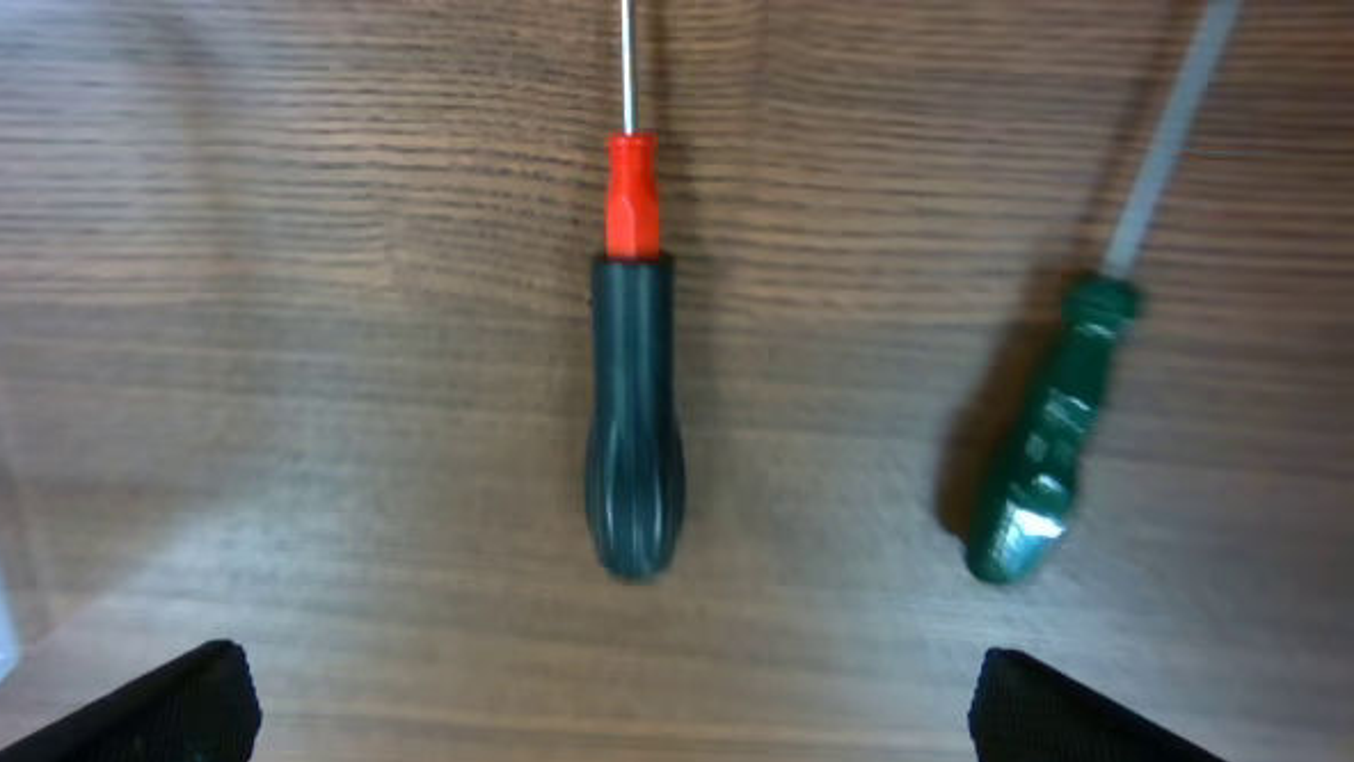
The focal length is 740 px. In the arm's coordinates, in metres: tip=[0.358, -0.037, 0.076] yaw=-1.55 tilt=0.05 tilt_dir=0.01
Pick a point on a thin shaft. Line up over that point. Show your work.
Thin shaft: pixel (1117, 262)
Spot straight below the gripper: (616, 450)
Offset right in the image ≈ 0.109 m
Offset up in the image ≈ 0.039 m
Image right, in the arm's axes = (cos(yaw), sin(yaw)) = (cos(-1.55), sin(-1.55)) = (0.021, -1.000)
Image up, in the arm's axes = (-sin(yaw), cos(yaw)) = (1.000, 0.021)
Move = offset right * image right + offset up * image up = 0.109 * (0.021, -1.000) + 0.039 * (1.000, 0.021) = (0.041, -0.108) m
Goal = tip + move = (0.358, -0.037) + (0.041, -0.108) = (0.399, -0.145) m
Distance to move = sqrt(0.041^2 + (-0.108)^2) = 0.116 m
Lined up already (within 0.02 m)? 0.116 >= 0.02, so no
